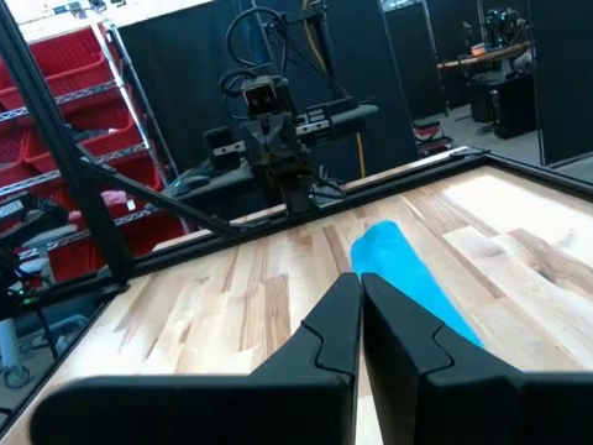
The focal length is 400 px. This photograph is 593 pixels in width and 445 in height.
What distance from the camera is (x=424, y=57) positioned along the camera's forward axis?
3.963 m

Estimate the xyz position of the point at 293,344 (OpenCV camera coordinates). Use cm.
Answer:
(0.0, 2.0, 6.5)

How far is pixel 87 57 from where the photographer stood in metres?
2.379

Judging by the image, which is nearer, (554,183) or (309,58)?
(554,183)

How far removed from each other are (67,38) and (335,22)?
4.974ft

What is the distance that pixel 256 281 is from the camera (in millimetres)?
588

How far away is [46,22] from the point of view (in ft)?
7.801

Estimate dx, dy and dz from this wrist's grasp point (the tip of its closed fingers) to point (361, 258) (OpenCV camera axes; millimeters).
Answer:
(61, 26, 376)

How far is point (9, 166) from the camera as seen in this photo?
2.379 metres

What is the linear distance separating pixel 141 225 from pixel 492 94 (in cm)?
337.9

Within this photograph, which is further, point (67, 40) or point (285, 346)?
point (67, 40)

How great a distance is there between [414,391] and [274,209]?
2.633ft

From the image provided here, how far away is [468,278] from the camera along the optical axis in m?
0.414

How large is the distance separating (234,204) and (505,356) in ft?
3.415

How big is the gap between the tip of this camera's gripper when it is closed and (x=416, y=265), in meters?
0.340

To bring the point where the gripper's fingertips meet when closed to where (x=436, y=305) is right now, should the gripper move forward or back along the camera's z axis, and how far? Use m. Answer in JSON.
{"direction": "forward", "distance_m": 0.233}

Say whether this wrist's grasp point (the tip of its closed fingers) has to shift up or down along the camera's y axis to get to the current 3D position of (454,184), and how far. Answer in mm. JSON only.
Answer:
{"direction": "up", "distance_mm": 87}

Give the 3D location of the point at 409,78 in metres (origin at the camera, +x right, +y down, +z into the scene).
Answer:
(1.160, -1.470, 4.004)

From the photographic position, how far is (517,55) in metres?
3.729

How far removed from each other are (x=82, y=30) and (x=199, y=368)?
2.543m

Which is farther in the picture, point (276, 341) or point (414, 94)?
point (414, 94)

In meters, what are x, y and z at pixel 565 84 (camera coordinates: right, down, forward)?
(1.664, -0.854, 2.340)

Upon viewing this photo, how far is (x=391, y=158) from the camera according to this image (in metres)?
2.372

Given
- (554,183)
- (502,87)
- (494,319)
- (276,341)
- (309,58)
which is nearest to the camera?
(494,319)

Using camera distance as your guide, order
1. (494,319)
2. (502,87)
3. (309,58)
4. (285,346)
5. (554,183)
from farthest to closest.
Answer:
1. (502,87)
2. (309,58)
3. (554,183)
4. (494,319)
5. (285,346)

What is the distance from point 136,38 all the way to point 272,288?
7.965 ft

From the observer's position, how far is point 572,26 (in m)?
2.235
